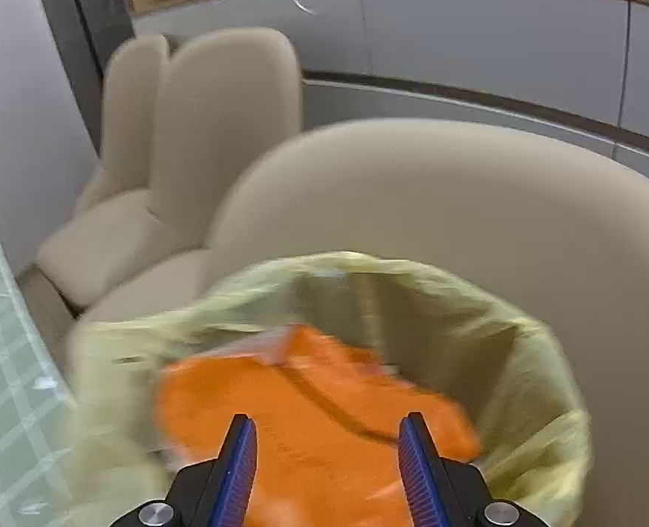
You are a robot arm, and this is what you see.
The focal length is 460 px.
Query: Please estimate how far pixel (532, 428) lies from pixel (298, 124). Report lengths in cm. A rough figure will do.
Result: 59 centimetres
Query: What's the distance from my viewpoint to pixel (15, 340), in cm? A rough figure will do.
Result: About 35 centimetres from the camera.
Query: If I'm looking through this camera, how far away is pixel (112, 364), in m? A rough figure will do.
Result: It's about 0.20 metres away.
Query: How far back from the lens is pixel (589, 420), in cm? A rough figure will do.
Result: It's roughly 23 centimetres from the lens.
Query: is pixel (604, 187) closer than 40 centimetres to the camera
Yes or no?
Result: yes
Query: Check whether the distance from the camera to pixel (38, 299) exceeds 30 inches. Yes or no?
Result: yes
